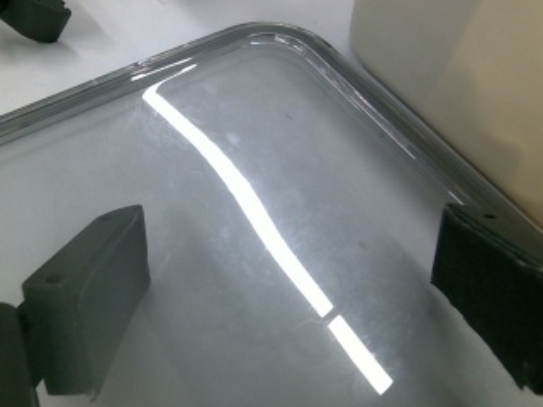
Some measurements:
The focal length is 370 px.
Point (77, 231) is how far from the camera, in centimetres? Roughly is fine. ~11 centimetres.
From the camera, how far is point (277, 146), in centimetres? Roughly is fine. ~13 centimetres.
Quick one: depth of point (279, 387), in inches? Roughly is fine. ~4 inches.
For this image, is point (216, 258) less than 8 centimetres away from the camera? No.
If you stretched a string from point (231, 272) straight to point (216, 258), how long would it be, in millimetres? ~6 millimetres.
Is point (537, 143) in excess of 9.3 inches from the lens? No.
